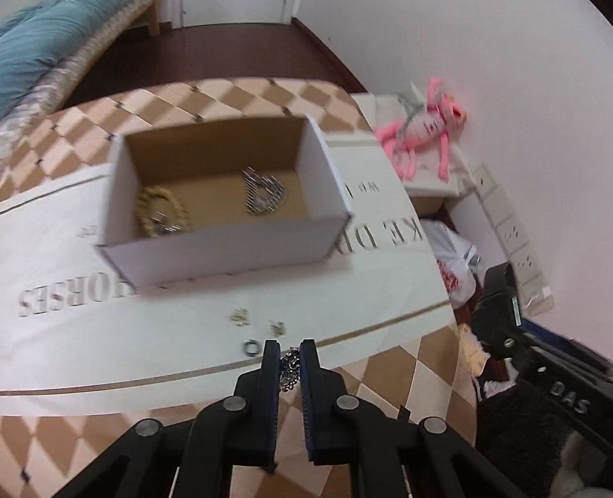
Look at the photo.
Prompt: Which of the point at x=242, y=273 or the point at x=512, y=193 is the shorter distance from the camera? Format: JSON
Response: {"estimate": "point at x=242, y=273"}

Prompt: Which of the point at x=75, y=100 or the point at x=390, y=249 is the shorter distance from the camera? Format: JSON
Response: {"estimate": "point at x=390, y=249"}

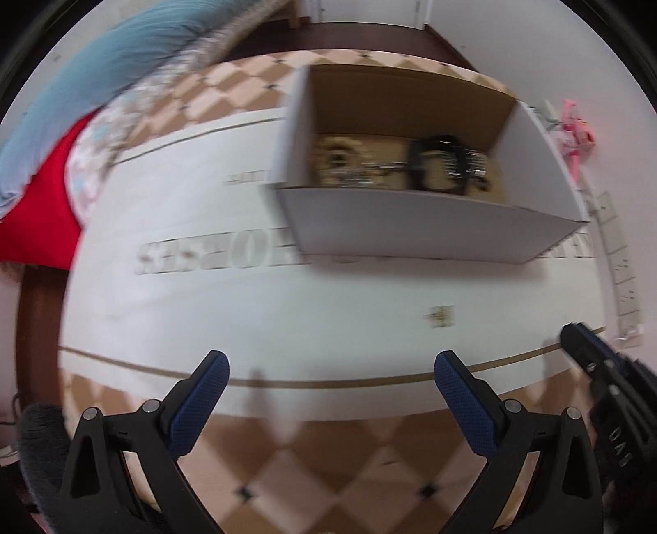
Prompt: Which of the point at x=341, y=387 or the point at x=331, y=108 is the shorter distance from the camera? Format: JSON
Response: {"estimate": "point at x=341, y=387"}

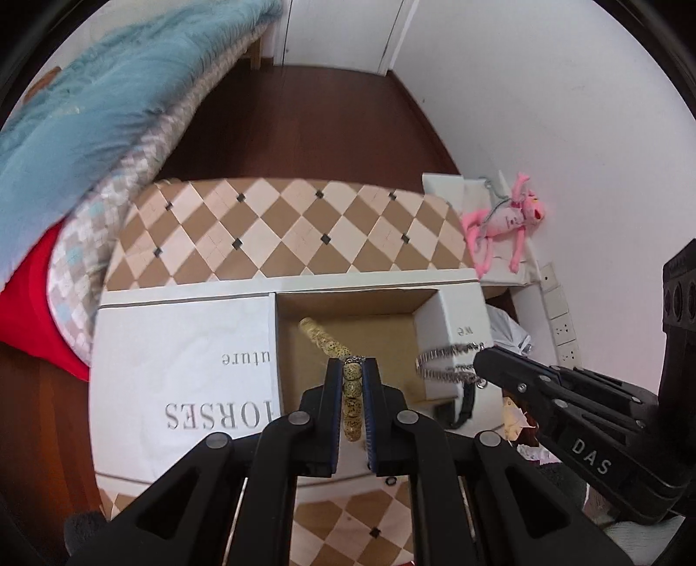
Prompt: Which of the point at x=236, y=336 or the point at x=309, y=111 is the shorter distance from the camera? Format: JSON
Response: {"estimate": "point at x=236, y=336"}

